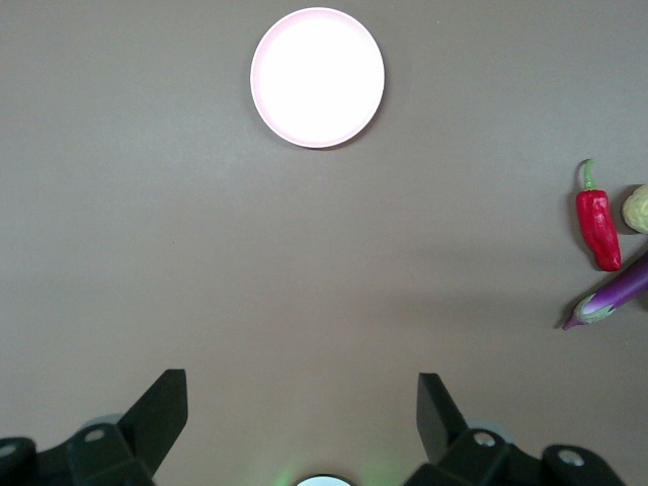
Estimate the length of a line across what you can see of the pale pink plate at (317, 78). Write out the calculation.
Real size ≈ 19.8 cm
Opposite edges: (250, 77), (384, 77)
Size in the image = 384 - 250 = 134 px
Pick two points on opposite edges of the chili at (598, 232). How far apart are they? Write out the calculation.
Real size ≈ 17.4 cm
Opposite edges: (580, 162), (609, 271)
Size in the image = √((609 - 580)² + (271 - 162)²) = 113 px
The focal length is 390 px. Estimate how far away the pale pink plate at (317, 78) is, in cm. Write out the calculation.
Distance = focal length · real size / size in the image = 390 · 19.8 / 134 = 57.6 cm
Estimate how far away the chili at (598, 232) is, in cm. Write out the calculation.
Distance = focal length · real size / size in the image = 390 · 17.4 / 113 = 60.1 cm
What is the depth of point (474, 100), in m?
0.592
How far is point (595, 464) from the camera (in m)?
0.094
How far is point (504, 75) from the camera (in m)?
0.585
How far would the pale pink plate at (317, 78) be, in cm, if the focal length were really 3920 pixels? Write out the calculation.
Distance = focal length · real size / size in the image = 3920 · 19.8 / 134 = 579.2 cm
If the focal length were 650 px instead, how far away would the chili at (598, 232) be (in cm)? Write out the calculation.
Distance = focal length · real size / size in the image = 650 · 17.4 / 113 = 100.1 cm
